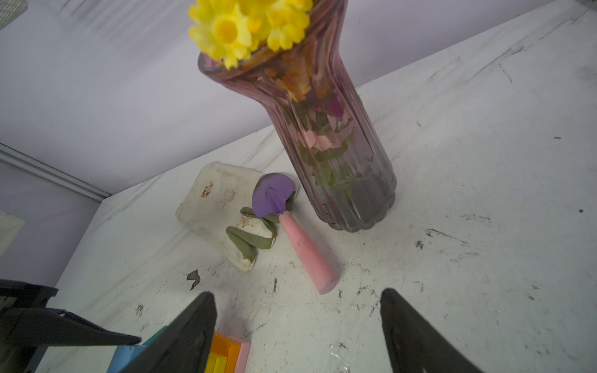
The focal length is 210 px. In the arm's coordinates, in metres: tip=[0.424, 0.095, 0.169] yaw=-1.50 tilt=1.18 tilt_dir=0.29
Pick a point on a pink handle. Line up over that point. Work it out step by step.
Pink handle: pixel (320, 271)
Spot straight below the gripper: (367, 327)
Error right in the picture: about -0.034 m
Error up in the picture: about 0.047 m
Picture right, in the arm's axes = (cos(yaw), sin(yaw)) = (cos(-1.50), sin(-1.50)) = (0.071, -0.997)
Picture up, in the arm's axes = (-sin(yaw), cos(yaw)) = (0.997, 0.071)
Move = error right * picture right + error up * picture up = -0.034 * (0.071, -0.997) + 0.047 * (0.997, 0.071) = (0.044, 0.037) m
Goal = tip + move = (0.424, 0.095) + (0.044, 0.037) = (0.468, 0.132) m
Distance to move = sqrt(0.044^2 + 0.037^2) = 0.057 m
Lined up already (within 0.02 m)? 0.057 >= 0.02, so no
